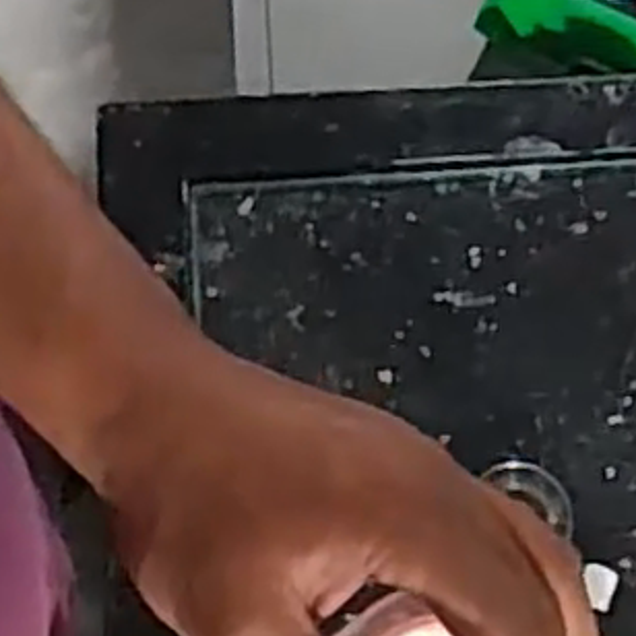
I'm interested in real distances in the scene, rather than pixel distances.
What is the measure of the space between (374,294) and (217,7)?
83.2 cm

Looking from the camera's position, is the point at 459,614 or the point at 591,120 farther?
the point at 591,120

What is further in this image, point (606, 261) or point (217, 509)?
point (606, 261)

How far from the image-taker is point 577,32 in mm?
663

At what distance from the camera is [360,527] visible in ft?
1.083

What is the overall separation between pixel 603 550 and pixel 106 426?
0.670 feet

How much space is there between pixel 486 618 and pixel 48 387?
0.412 ft

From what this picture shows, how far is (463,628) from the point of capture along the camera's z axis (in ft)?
1.066

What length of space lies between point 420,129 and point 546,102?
51mm

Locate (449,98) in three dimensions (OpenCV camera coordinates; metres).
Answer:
(0.051, -0.086, 0.513)

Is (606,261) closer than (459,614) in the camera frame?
No

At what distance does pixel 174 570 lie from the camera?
340mm

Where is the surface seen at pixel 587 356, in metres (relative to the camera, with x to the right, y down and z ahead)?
(0.099, 0.014, 0.490)

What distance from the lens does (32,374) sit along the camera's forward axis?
351mm

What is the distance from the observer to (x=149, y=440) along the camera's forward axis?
34.7 centimetres

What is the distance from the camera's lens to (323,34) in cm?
73.6

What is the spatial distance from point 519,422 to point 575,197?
89 millimetres

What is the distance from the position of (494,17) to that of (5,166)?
0.389 meters

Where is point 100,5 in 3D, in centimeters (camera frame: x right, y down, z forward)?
(-22.0, -31.7, 134.4)

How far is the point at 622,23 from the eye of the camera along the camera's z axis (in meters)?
0.641

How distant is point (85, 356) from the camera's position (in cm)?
35.1
